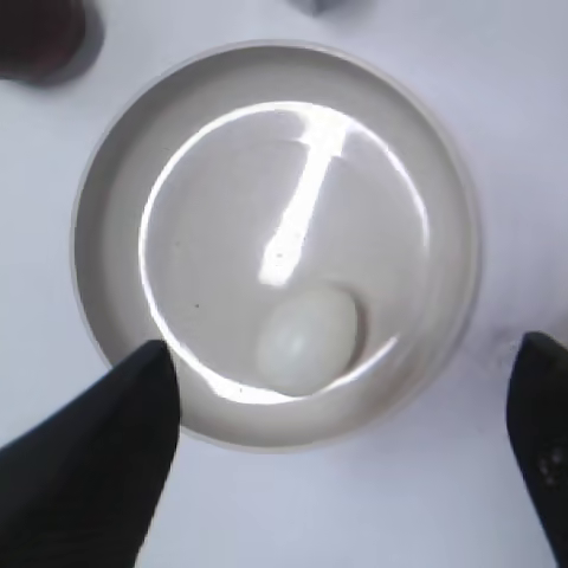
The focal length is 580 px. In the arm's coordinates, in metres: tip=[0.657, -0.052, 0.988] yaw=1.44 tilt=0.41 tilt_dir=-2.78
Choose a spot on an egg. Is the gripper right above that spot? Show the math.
Egg: pixel (309, 341)
Going straight down, the gripper lands at: (412, 288)
Gap right in the picture ≈ -0.047 m
Gap up in the picture ≈ -0.023 m
Picture right, in the arm's axes = (cos(yaw), sin(yaw)) = (cos(1.44), sin(1.44)) = (0.130, 0.991)
Picture up, in the arm's axes = (-sin(yaw), cos(yaw)) = (-0.991, 0.130)
Move = gap right × picture right + gap up × picture up = -0.047 × (0.130, 0.991) + (-0.023) × (-0.991, 0.130) = (0.017, -0.050) m
Goal = tip + move = (0.657, -0.052) + (0.017, -0.050) = (0.674, -0.102) m
Length of the move = √(0.017² + (-0.050)²) = 0.053 m
Lined up (within 0.02 m)? 0.053 ≥ 0.02, so no
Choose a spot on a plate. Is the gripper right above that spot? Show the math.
Plate: pixel (115, 191)
Going straight down, the gripper lands at: (412, 288)
Gap right in the picture ≈ -0.166 m
Gap up in the picture ≈ 0.053 m
Picture right, in the arm's axes = (cos(yaw), sin(yaw)) = (cos(1.44), sin(1.44)) = (0.130, 0.991)
Picture up, in the arm's axes = (-sin(yaw), cos(yaw)) = (-0.991, 0.130)
Move = gap right × picture right + gap up × picture up = -0.166 × (0.130, 0.991) + 0.053 × (-0.991, 0.130) = (-0.074, -0.158) m
Goal = tip + move = (0.657, -0.052) + (-0.074, -0.158) = (0.583, -0.210) m
Length of the move = √((-0.074)² + (-0.158)²) = 0.174 m
Lined up (within 0.02 m)? 0.174 ≥ 0.02, so no
